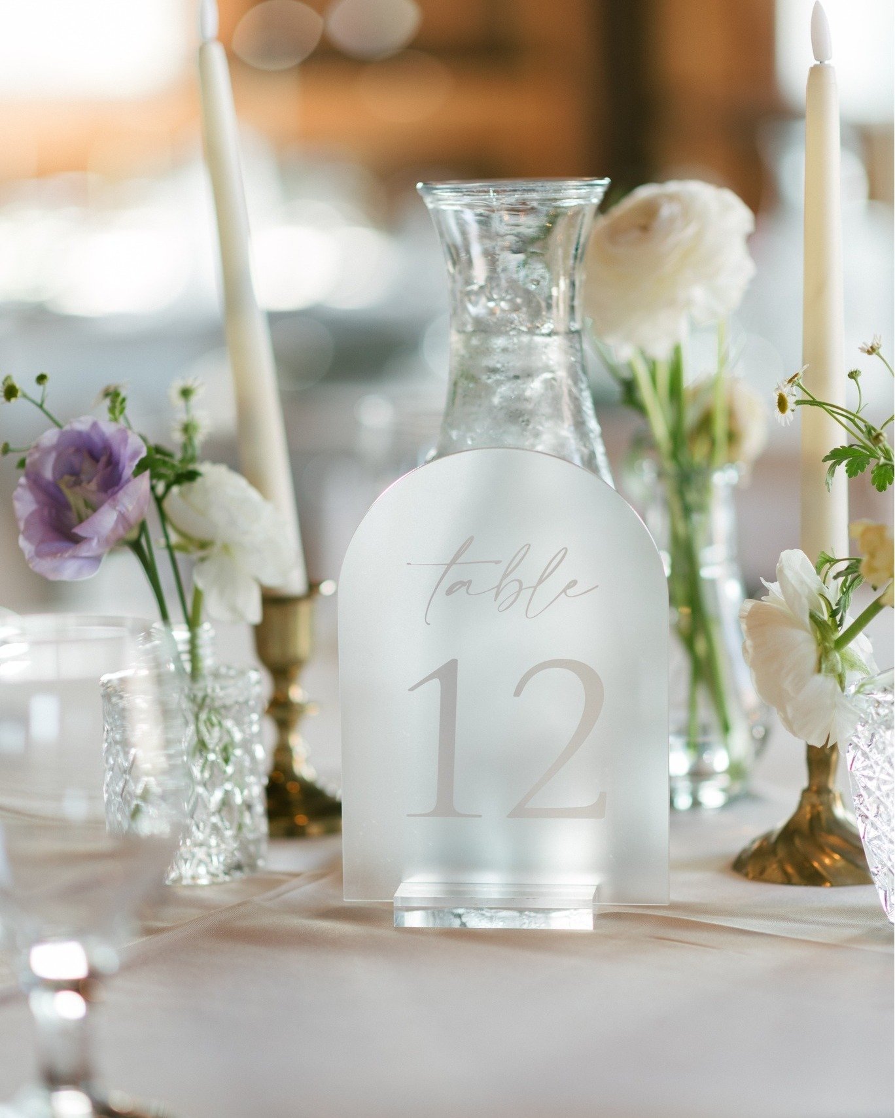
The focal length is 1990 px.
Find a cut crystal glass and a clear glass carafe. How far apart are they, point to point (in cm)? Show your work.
Cut crystal glass: pixel (208, 764), depth ~ 79.4 cm
Clear glass carafe: pixel (518, 315), depth ~ 75.5 cm
Gap in the image plane ~ 21.2 cm
Depth gap = 79.4 - 75.5 = 3.9 cm
Distance = sqrt(gap in the image plane**2 + depth gap**2) = sqrt(21.2**2 + 3.9**2) = 21.6 cm
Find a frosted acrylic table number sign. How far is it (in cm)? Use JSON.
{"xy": [504, 697], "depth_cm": 73.3}
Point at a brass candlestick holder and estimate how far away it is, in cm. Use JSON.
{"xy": [286, 712], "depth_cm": 88.7}
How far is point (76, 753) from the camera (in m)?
0.679
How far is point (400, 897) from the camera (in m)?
0.730
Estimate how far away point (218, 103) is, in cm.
84.5
